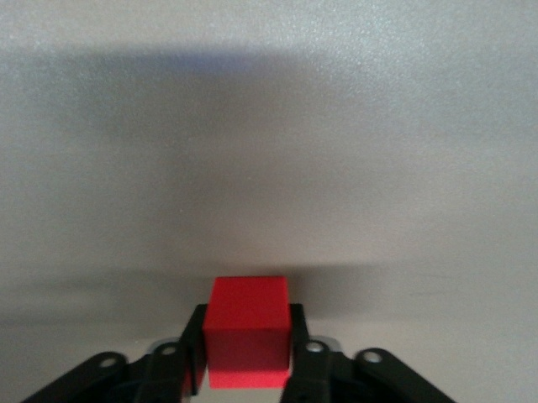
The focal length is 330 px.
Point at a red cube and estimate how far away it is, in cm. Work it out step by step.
Position in the image: (248, 332)
Opposite edges: (203, 332), (290, 332)
Apparent span = 290 − 203 = 87 px
Physical span ≈ 3.4 cm
Distance = focal length × physical span / apparent span = 330 × 3.4 / 87 = 12.9 cm
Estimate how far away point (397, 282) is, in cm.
15.9
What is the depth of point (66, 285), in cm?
15.6
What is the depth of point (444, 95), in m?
0.125
